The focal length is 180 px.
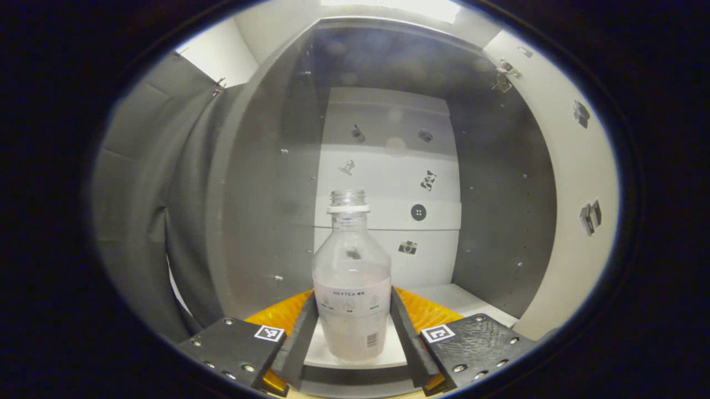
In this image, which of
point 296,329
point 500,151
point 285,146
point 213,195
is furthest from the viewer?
point 500,151

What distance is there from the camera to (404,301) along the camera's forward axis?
113 millimetres

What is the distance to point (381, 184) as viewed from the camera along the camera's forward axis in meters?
0.42

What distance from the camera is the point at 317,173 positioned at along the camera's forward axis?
0.42m

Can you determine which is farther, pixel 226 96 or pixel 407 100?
pixel 226 96

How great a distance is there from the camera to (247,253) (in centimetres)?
13.6

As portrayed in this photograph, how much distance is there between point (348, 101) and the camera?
1.516 ft

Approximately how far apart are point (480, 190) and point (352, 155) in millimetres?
330

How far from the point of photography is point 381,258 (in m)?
0.12

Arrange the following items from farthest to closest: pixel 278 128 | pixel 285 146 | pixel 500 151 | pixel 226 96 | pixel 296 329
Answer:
pixel 226 96 > pixel 500 151 > pixel 285 146 > pixel 278 128 > pixel 296 329

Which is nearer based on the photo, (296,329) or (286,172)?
(296,329)

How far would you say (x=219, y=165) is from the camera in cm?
10.2

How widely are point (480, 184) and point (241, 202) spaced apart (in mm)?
439

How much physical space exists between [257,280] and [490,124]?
50.2 centimetres

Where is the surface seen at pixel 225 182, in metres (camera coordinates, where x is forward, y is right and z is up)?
(0.106, -0.095, 0.016)

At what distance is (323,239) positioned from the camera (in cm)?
40.9

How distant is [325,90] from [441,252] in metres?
0.59

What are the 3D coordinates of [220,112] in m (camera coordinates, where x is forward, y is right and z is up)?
(0.577, -0.653, 0.499)

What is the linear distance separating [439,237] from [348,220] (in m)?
0.37

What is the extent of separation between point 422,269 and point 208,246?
44.6cm

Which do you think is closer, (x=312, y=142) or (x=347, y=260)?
(x=347, y=260)

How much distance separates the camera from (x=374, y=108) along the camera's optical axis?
0.46 meters

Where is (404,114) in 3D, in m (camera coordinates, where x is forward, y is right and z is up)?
(0.455, 0.153, 0.295)
